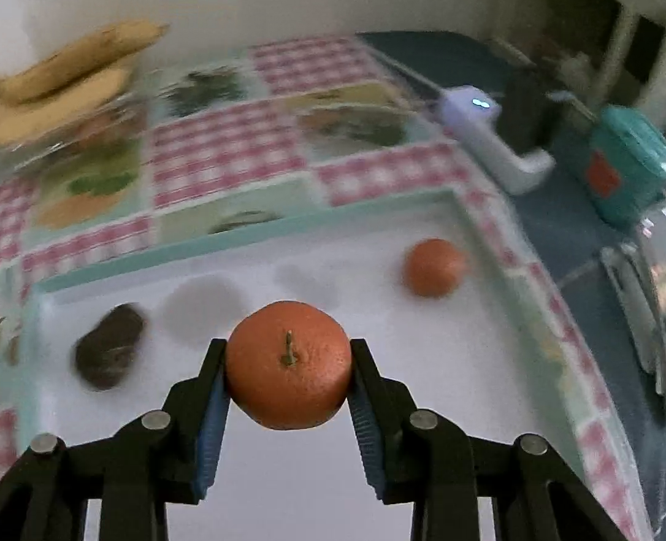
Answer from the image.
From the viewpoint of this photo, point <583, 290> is 247 millimeters away.
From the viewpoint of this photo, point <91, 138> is 281 millimeters away.
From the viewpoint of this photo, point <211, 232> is 250 millimeters away.
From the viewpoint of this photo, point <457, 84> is 380 millimeters away.
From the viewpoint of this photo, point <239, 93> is 350 millimeters away.
